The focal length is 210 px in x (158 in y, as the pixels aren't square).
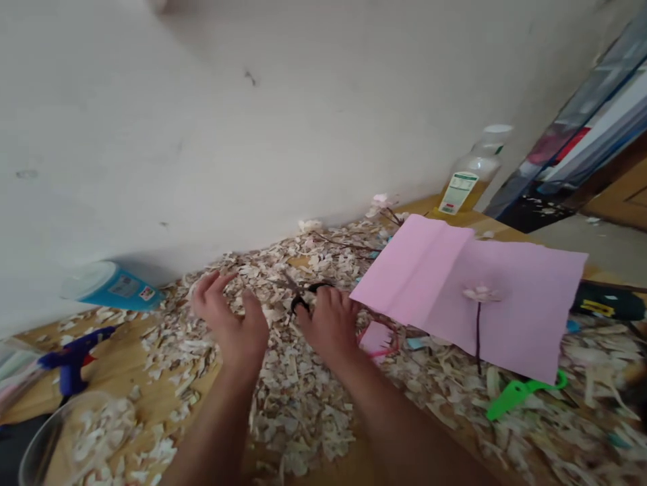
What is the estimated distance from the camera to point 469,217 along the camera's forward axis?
0.525m

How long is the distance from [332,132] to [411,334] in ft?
1.702

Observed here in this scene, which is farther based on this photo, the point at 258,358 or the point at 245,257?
the point at 245,257

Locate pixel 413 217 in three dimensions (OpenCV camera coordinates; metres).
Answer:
(0.170, -0.064, 0.423)

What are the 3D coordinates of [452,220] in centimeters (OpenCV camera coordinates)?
(30.4, -7.2, 53.1)

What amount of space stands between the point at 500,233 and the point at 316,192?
1.362 feet

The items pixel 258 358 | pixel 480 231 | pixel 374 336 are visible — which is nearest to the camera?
pixel 258 358

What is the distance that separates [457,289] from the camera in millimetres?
355

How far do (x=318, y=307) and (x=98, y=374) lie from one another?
0.438m

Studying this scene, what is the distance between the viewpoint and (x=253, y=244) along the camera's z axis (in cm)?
51.0

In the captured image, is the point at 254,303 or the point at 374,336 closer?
the point at 254,303

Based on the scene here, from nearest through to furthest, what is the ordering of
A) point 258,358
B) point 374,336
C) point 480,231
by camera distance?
point 258,358 < point 374,336 < point 480,231

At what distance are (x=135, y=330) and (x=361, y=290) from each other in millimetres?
474

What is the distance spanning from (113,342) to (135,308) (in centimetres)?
9.6

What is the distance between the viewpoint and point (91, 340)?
357 mm

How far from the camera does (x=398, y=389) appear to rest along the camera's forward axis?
0.296 meters

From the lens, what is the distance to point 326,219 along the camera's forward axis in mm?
541

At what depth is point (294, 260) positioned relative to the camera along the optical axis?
497 mm

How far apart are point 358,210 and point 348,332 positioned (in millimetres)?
367

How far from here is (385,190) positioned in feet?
1.752

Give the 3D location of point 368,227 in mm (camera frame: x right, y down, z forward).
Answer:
(111, -52, 546)

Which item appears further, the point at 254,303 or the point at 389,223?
the point at 389,223

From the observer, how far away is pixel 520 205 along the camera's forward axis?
1.510 meters
